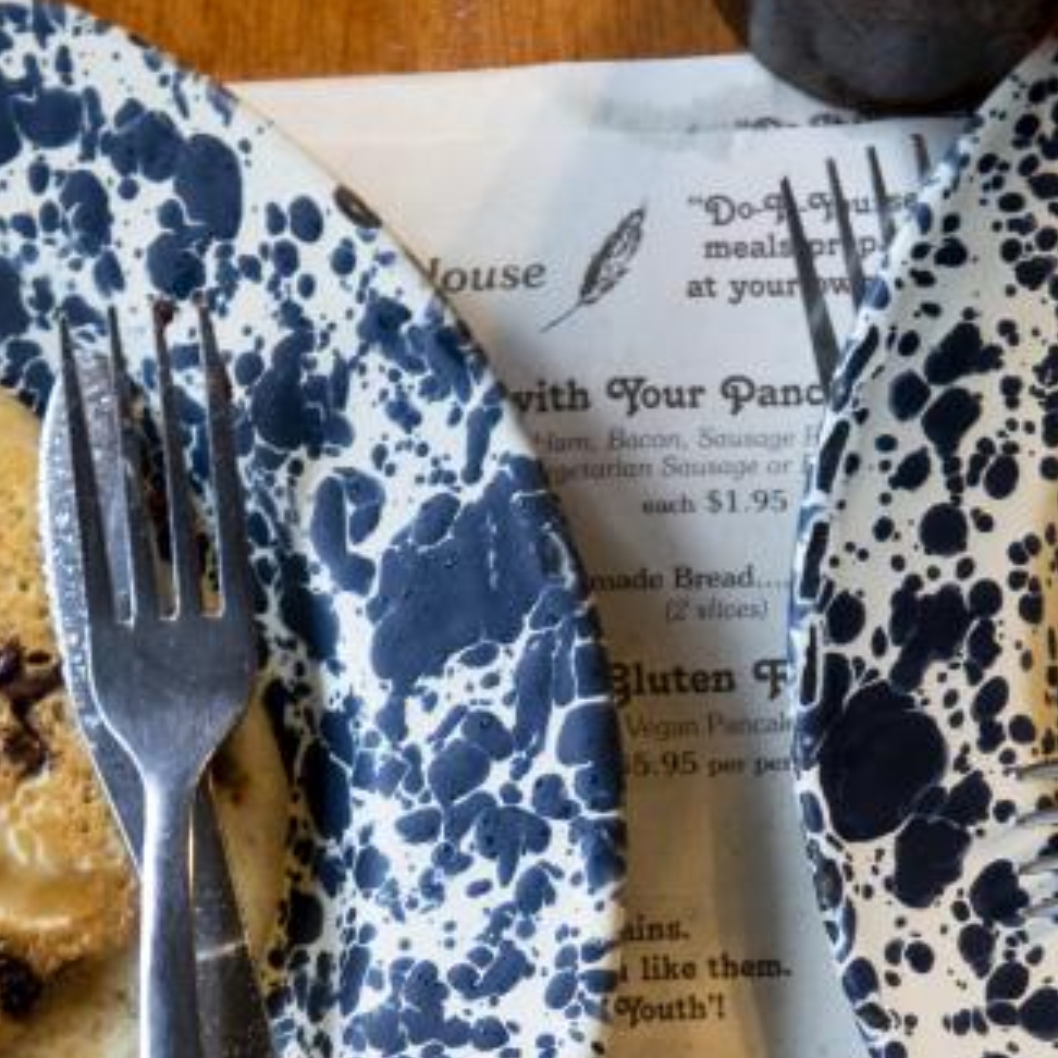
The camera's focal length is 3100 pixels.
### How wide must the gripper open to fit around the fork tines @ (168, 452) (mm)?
24 millimeters

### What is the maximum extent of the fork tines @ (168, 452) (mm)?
45 millimeters

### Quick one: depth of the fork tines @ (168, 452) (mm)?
452 millimeters

